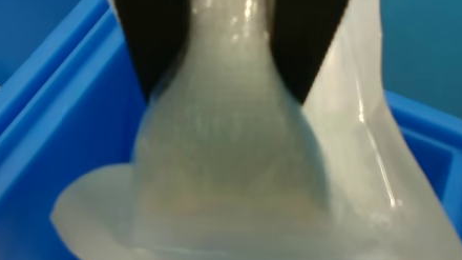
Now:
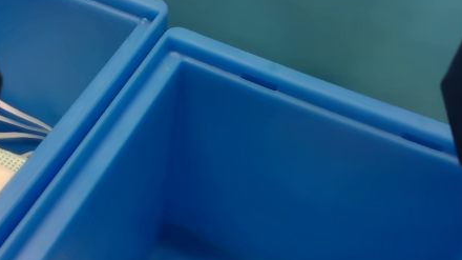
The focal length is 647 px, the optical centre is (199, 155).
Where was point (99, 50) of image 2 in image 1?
[55, 11]
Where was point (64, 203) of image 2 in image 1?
[10, 162]
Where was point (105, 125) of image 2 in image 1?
[55, 86]
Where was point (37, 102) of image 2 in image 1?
out of view
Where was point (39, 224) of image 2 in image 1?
out of view
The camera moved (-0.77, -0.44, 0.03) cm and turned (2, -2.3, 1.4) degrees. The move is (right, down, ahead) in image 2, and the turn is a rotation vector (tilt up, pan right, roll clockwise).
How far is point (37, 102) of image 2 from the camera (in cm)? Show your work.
Same point in image 1: out of view, so can't triangulate
Depth by eye ≈ 32.2 cm
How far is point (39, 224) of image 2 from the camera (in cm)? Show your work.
Same point in image 1: out of view, so can't triangulate
Depth by eye ≈ 19.5 cm
